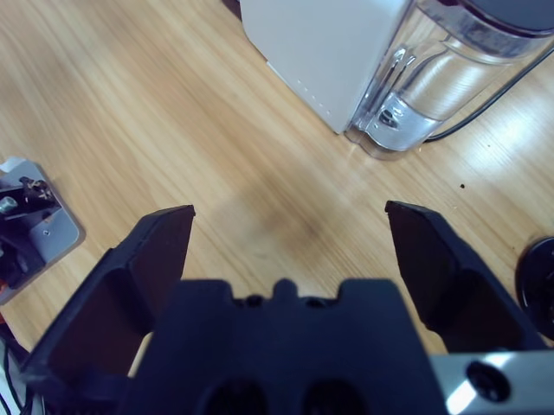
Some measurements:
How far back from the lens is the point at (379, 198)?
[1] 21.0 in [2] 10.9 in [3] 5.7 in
2
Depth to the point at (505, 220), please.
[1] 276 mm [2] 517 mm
1
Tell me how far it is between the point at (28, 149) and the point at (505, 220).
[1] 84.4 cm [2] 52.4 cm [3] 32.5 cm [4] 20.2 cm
2
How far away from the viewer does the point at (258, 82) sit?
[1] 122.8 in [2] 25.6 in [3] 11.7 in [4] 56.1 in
3
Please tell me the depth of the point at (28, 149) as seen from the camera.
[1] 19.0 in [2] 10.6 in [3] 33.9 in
2
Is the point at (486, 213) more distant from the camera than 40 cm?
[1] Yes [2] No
2
